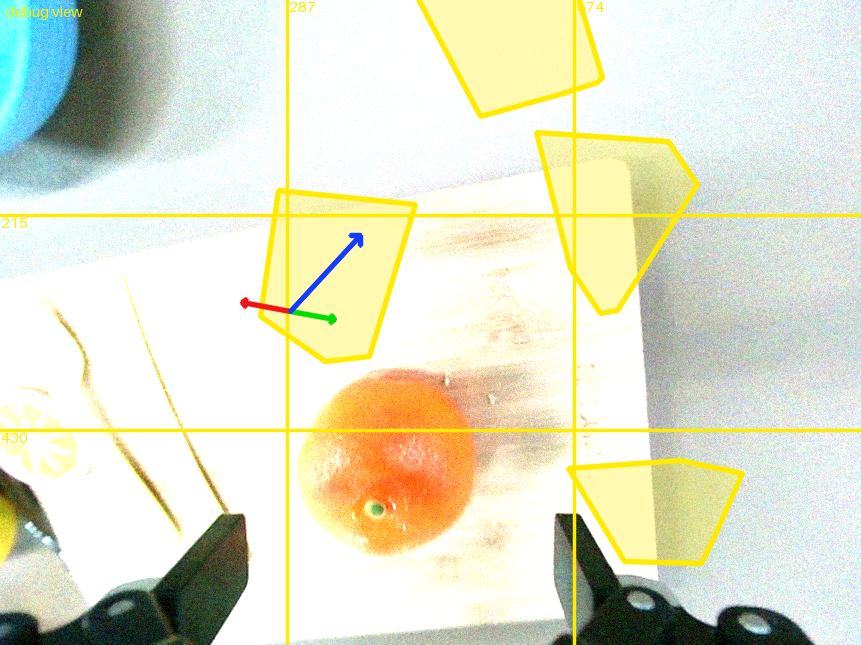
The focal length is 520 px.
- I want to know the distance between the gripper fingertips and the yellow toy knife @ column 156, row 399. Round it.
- Approx. 6 inches.
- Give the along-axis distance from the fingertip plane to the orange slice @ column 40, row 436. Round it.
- Approx. 4 inches.
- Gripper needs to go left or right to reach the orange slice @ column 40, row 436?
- Left.
